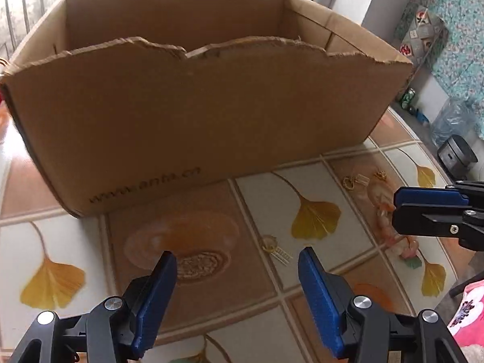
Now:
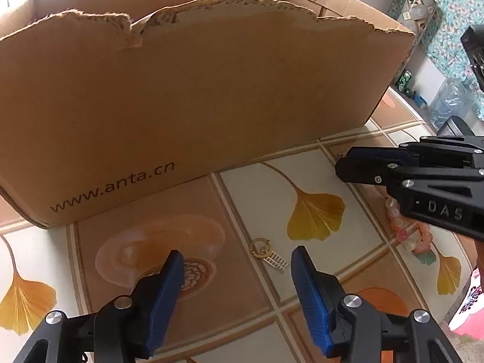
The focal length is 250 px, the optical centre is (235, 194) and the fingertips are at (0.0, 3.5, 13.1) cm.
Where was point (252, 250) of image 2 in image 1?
[262, 245]
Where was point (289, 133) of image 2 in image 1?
[297, 148]
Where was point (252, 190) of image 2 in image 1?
[263, 195]
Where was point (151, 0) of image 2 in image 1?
[179, 13]
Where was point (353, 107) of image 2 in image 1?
[353, 127]
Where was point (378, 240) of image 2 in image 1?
[368, 244]
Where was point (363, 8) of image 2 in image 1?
[368, 36]
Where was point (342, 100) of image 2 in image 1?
[343, 122]
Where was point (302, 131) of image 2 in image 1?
[308, 147]
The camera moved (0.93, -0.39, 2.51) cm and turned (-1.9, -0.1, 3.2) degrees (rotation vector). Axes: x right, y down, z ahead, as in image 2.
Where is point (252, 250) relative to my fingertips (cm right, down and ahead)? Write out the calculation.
In image 1: (262, 245)
Lens distortion: small
Corrected for the turn = (262, 245) rotated by (1.9, 0.1, -3.2) degrees = (265, 235)
Parallax in y = 235 − 250 = -15 px
Pixels from centre = 235 − 194 = 41 px
Depth = (focal length × move down − pixels from centre × move ahead) / parallax = (250 × (-0.39) − 41 × 2.51) / (-15) = (-97.5 − 102.91) / (-15) = -200.41 / (-15) = 13.4 cm
Right of the camera = (x − centre x) × depth / focal length = (252 − 235) × 13.4 / 250 = 0.9 cm
Down from the camera = (y − centre y) × depth / focal length = (250 − 194) × 13.4 / 250 = 3.0 cm
From the fingertips = (right, down, depth) − fingertips = (0.9, 3.0, 13.4) − (0.0, 3.5, 13.1) = (0.9, -0.5, 0.3) cm
Between the fingers? yes
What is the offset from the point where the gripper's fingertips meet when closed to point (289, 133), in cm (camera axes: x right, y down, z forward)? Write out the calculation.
In image 1: (297, 148)
Lens distortion: small
Corrected for the turn = (297, 148) rotated by (1.9, 0.1, -3.2) degrees = (295, 136)
Parallax in x = 295 − 289 = 6 px, too small to triangulate
Estimated depth ≈ 15.9 cm
Right of the camera ≈ 3.6 cm
Down from the camera ≈ -4.0 cm
From the fingertips = (right, down, depth) − fingertips = (3.6, -4.0, 15.9) − (0.0, 3.5, 13.1) = (3.6, -7.5, 2.8) cm
Between the fingers? no
